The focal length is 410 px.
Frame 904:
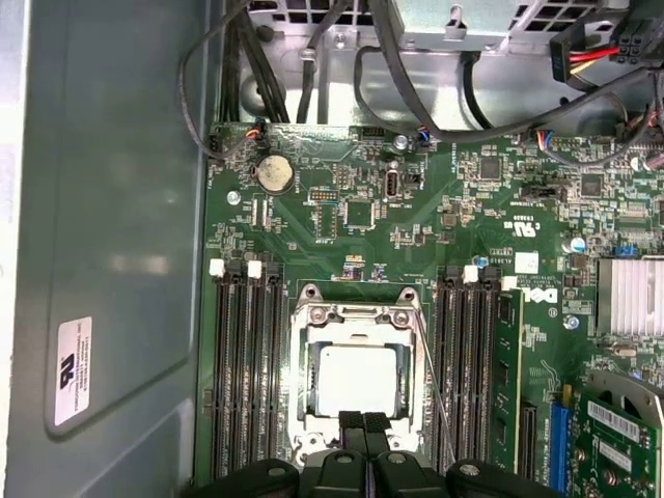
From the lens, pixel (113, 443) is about 0.150 m away.
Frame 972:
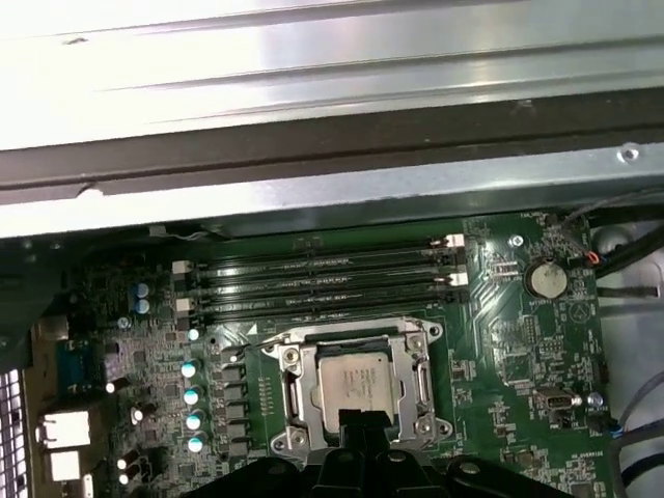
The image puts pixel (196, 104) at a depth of 0.263 m.
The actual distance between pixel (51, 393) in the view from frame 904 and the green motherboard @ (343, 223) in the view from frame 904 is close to 0.158 m.
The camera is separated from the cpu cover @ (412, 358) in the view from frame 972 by 0.228 m.
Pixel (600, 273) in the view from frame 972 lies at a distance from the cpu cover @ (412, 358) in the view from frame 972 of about 0.127 m.
